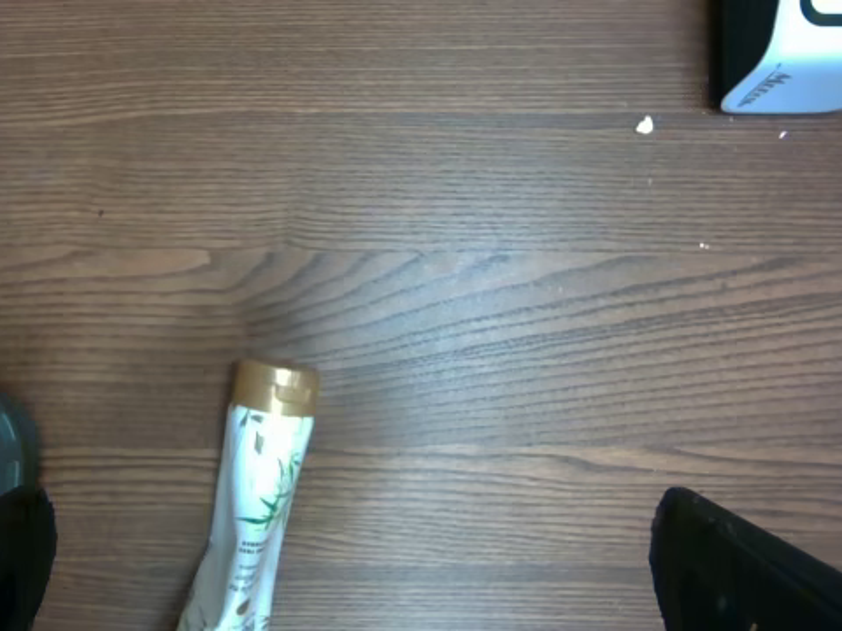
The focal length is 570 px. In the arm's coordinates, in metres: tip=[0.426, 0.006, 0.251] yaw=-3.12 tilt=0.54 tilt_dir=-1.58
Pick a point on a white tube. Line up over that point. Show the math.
White tube: pixel (276, 388)
Spot straight below the gripper: (335, 406)
Gap right in the image ≈ -0.032 m
Gap up in the image ≈ 0.013 m
Image right, in the arm's axes = (cos(yaw), sin(yaw)) = (cos(-3.12), sin(-3.12)) = (-1.000, -0.022)
Image up, in the arm's axes = (-sin(yaw), cos(yaw)) = (0.022, -1.000)
Move = gap right * image right + gap up * image up = -0.032 * (-1.000, -0.022) + 0.013 * (0.022, -1.000) = (0.032, -0.012) m
New position = tip + move = (0.426, 0.006) + (0.032, -0.012) = (0.458, -0.006) m
Length of the move = sqrt(0.032^2 + (-0.012)^2) = 0.034 m
Lined up to begin with (within 0.02 m)? 0.034 >= 0.02, so no
